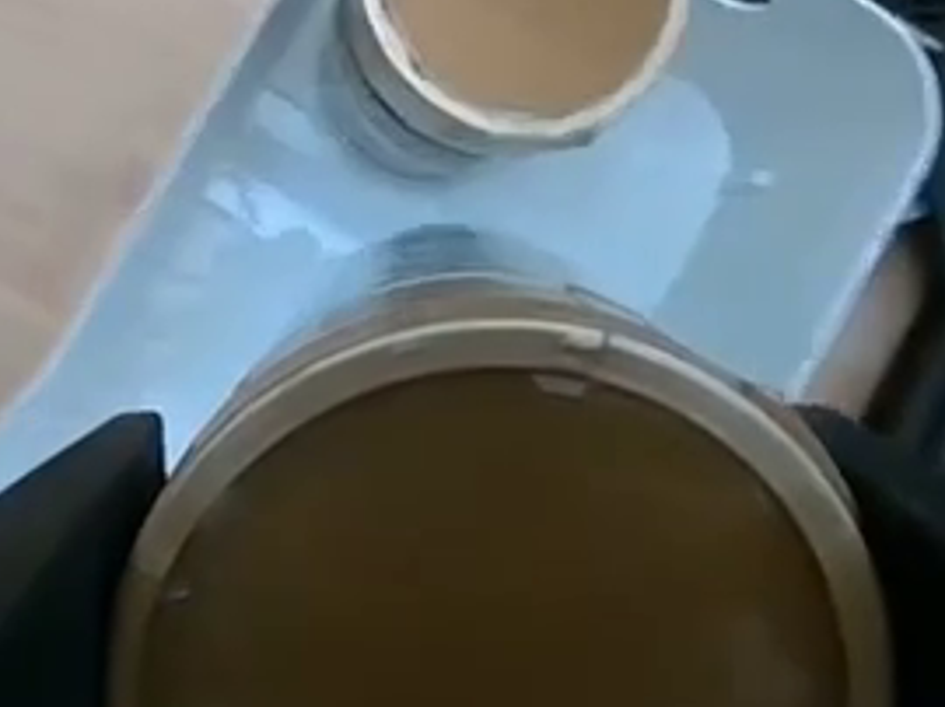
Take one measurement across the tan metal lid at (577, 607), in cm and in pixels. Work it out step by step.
True span ≈ 5.2 cm
Edge pixels: (124, 607), (876, 607)
Span in pixels = 876 − 124 = 752 px
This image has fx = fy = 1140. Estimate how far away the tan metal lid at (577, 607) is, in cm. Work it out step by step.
Distance from the camera = focal length × true span / span in pixels = 1140 × 5.2 / 752 = 7.9 cm
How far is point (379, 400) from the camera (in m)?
0.077
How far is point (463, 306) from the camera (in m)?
0.083
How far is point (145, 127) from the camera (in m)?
0.297
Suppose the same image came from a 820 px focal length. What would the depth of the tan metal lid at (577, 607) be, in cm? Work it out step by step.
Distance from the camera = focal length × true span / span in pixels = 820 × 5.2 / 752 = 5.7 cm
